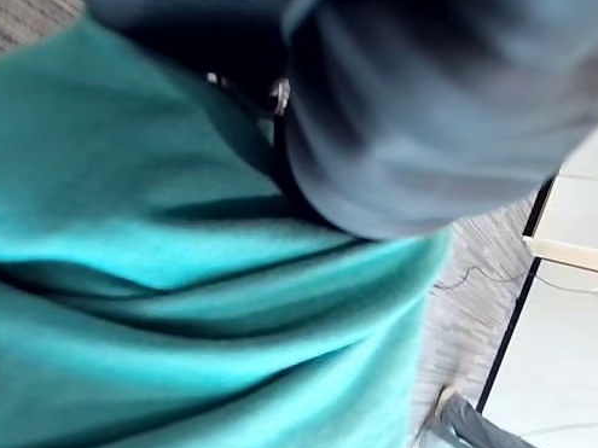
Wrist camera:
Prompt: Which is more close to camera, point (x=294, y=162) or point (x=477, y=87)?
A) point (x=294, y=162)
B) point (x=477, y=87)
Response: B

Prompt: depth from camera for point (x=515, y=137)
A) 3.8 cm
B) 6.2 cm
C) 10.2 cm
D) 16.6 cm
Response: B

Prompt: From the camera, how far is point (x=570, y=343)?
A) 431.2 cm
B) 2020.5 cm
C) 933.4 cm
D) 199.2 cm
Response: D

